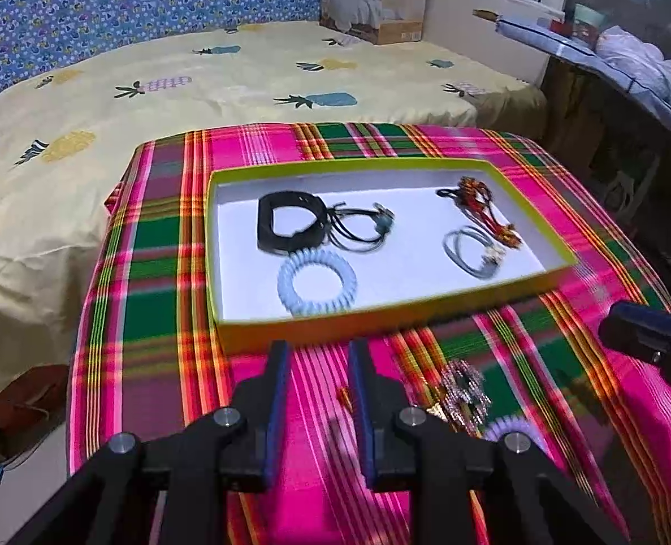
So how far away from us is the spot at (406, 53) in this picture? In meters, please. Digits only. 1.14
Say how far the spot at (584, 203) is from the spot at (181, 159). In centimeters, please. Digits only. 50
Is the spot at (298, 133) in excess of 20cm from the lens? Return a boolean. true
